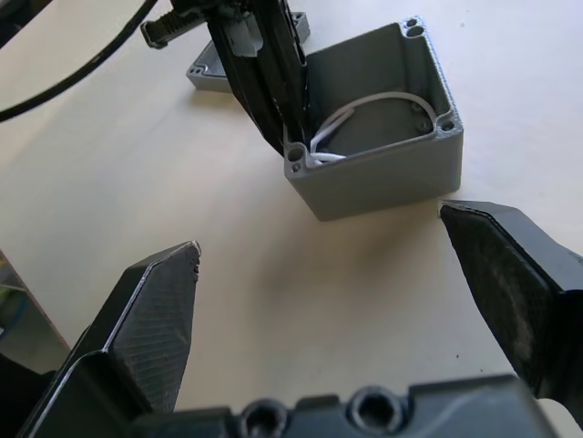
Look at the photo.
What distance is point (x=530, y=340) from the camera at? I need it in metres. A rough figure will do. 0.07
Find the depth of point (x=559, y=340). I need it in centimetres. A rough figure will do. 6
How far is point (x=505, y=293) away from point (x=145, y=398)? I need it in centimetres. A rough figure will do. 8
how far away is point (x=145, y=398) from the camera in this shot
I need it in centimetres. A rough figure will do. 7
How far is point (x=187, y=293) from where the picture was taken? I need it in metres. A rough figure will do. 0.09
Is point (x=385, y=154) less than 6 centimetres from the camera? No
